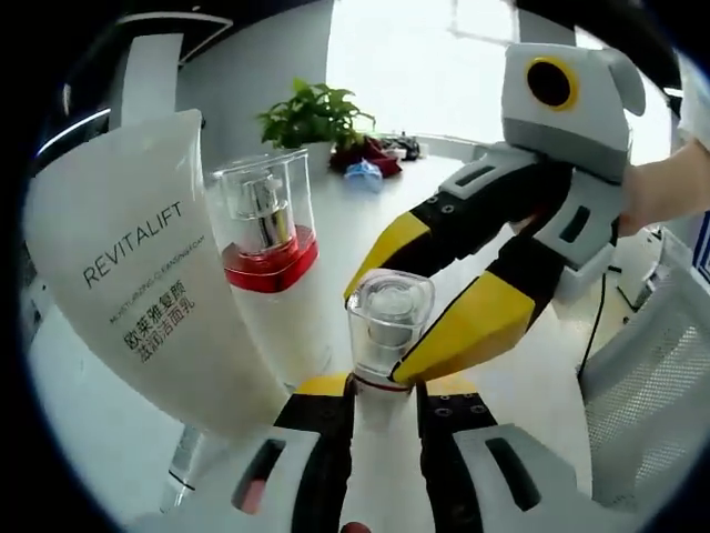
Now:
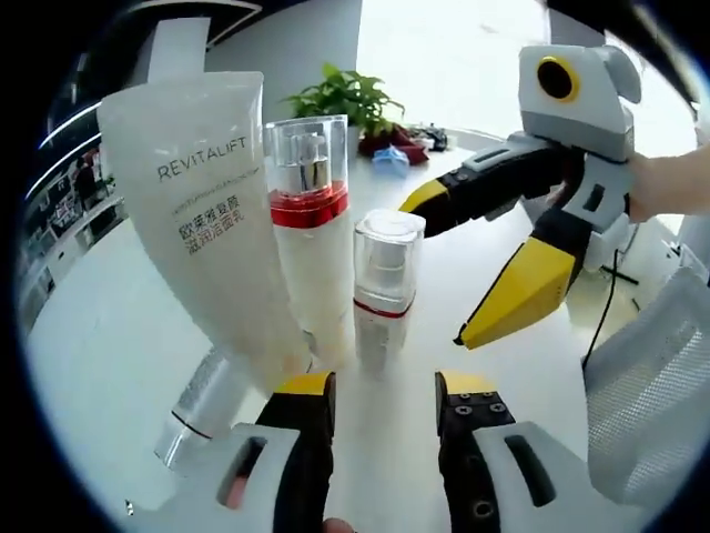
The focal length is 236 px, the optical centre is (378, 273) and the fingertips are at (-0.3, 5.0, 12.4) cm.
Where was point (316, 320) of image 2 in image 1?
[296, 375]
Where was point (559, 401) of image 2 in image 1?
[555, 406]
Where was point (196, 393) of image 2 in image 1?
[188, 453]
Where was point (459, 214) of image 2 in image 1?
[445, 255]
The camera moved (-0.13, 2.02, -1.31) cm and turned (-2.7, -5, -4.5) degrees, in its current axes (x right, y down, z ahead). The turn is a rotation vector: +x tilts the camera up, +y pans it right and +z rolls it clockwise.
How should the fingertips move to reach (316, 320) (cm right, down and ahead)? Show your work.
Same point in image 1: (296, 375)
Lens distortion: too large to triangulate
Estimated depth: about 13.5 cm
Right of the camera: about -3.7 cm
Down from the camera: about 2.8 cm
From the fingertips = (right, down, depth) - fingertips = (-3.7, 2.8, 13.5) - (-0.3, 5.0, 12.4) = (-3.4, -2.2, 1.1) cm
Would the fingertips close on that exact spot? no
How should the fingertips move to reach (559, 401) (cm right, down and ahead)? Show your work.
Same point in image 1: (555, 406)
Lens distortion: too large to triangulate
Estimated depth: about 13.9 cm
Right of the camera: about 16.3 cm
Down from the camera: about 11.5 cm
From the fingertips = (right, down, depth) - fingertips = (16.3, 11.5, 13.9) - (-0.3, 5.0, 12.4) = (16.6, 6.5, 1.5) cm
Would the fingertips close on that exact spot? no
